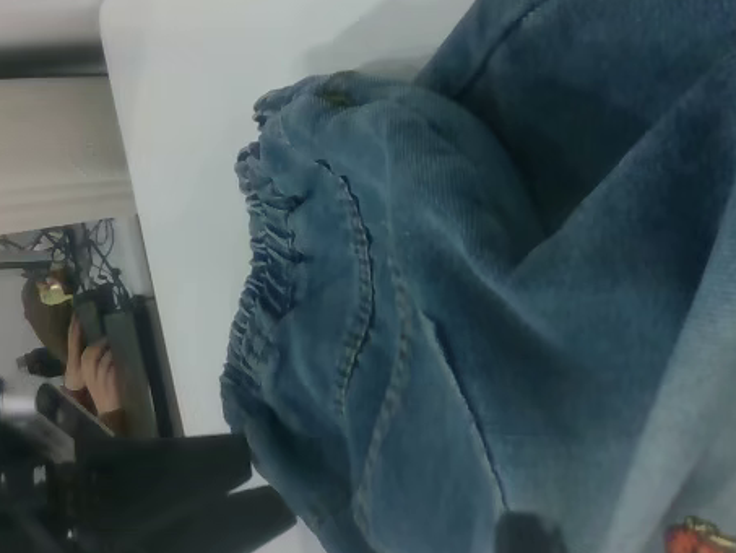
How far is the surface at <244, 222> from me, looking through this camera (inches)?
23.3 inches
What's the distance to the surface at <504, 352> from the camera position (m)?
0.227 meters
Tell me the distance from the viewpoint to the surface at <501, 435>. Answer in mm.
225 millimeters
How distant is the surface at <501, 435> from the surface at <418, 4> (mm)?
181 millimeters
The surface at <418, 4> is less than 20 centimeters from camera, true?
No
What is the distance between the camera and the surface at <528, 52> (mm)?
274 millimeters
